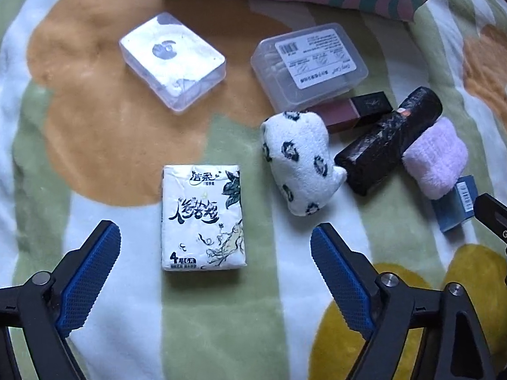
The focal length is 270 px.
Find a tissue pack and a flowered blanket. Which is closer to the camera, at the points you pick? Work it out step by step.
Tissue pack: at (202, 220), depth ≈ 14.4 cm
Flowered blanket: at (1, 97), depth ≈ 18.6 cm
Comparison: 14.4 < 18.6
Closer: tissue pack
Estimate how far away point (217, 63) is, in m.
0.191
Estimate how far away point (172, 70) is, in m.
0.187
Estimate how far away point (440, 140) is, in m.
0.160
